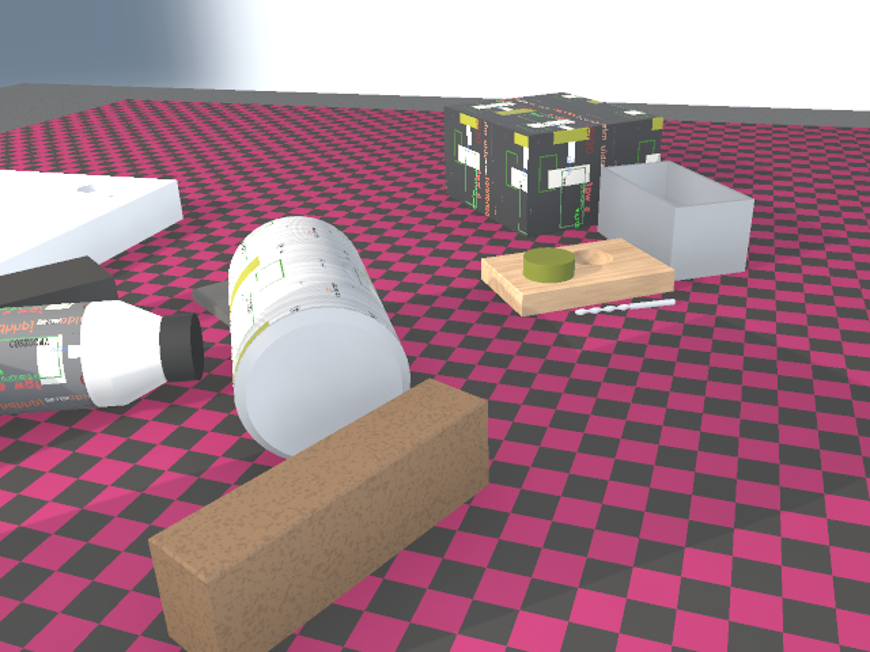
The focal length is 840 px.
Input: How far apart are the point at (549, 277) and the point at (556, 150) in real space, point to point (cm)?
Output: about 13 cm
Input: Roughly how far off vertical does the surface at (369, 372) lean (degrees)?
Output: about 0 degrees
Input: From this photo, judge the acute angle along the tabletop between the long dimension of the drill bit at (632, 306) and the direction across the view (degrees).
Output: about 11 degrees
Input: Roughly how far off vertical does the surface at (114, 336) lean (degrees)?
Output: about 39 degrees
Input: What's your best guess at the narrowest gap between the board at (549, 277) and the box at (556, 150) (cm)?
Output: about 6 cm
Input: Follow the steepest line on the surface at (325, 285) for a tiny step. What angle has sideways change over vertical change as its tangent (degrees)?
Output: about 79 degrees
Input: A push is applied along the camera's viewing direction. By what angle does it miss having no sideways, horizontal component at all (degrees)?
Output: about 65 degrees
